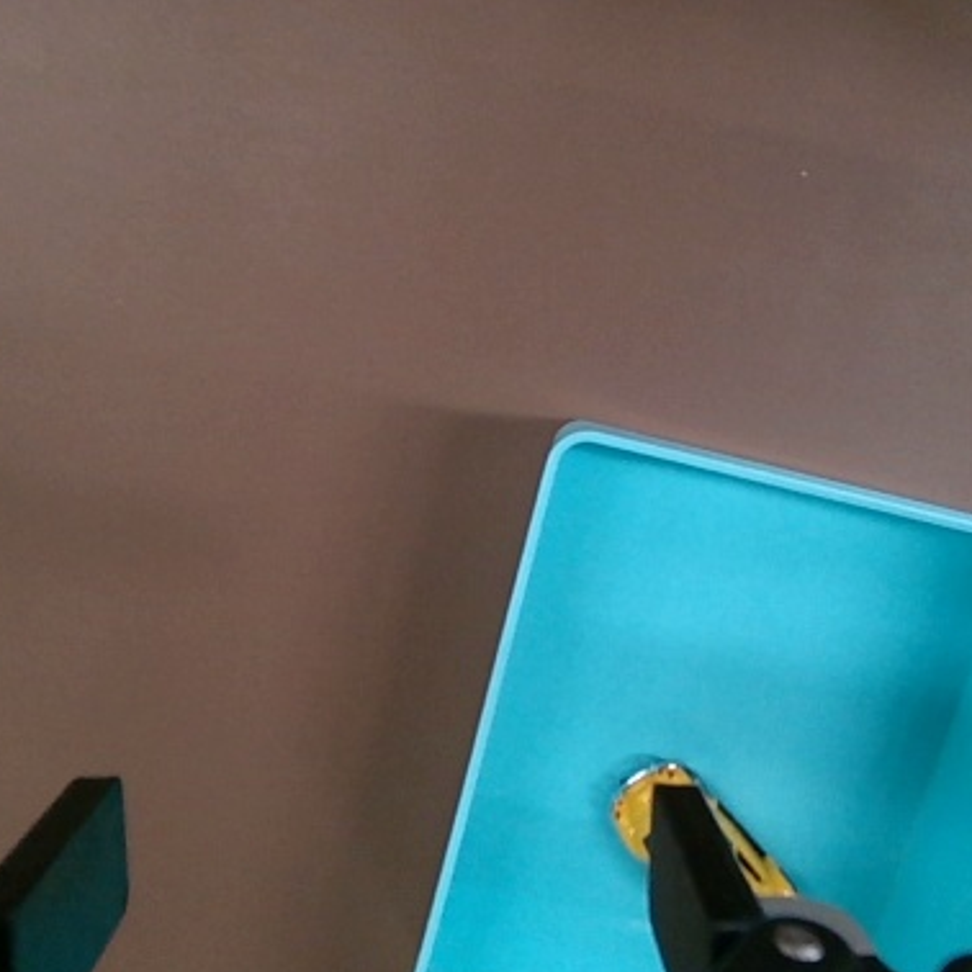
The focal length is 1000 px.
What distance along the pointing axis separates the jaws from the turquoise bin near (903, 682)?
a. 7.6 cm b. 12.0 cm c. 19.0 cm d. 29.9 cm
d. 29.9 cm

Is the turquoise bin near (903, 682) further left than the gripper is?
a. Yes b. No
b. No

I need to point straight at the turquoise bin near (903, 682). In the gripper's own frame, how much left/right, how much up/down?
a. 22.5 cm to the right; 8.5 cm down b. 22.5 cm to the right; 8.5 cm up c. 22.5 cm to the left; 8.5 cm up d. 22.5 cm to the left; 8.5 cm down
a. 22.5 cm to the right; 8.5 cm down

